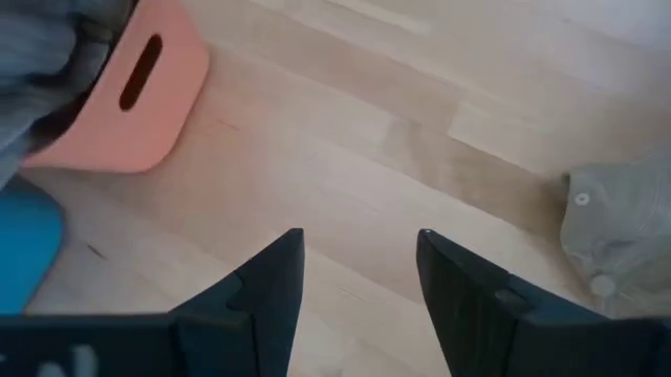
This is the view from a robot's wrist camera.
Toward the orange bin near <132, 100> in the image: is the loose hat moved up or down?

up

To end up at the orange bin near <132, 100>, should the loose hat be nudged left or right?

left

Does a forward translation of 400 mm carry the gripper's fingertips past the point level with the orange bin near <132, 100>?

yes

